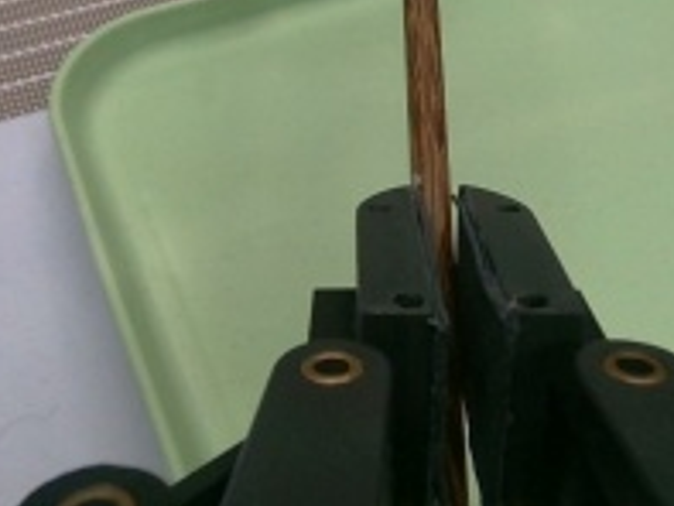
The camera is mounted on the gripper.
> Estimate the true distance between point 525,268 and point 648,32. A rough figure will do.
roughly 18 cm
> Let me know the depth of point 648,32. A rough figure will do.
Approximately 23 cm.
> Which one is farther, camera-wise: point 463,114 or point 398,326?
Point 463,114.
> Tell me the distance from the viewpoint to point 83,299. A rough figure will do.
Somewhere near 17 cm.
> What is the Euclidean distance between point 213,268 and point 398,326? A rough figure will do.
11 cm
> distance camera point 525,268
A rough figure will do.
Looks like 8 cm.
